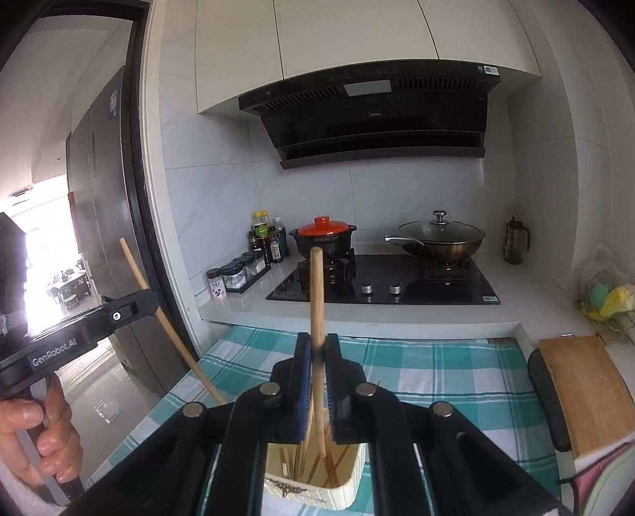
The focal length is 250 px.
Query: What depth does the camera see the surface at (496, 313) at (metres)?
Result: about 0.544 m
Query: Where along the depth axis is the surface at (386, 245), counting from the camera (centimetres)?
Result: about 112.7 cm
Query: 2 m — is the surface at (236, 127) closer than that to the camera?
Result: yes
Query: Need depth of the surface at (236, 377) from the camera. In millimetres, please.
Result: about 554 mm
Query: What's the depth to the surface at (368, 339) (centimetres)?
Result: about 63.5 cm
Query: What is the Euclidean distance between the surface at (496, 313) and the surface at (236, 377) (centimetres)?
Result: about 71.3 cm
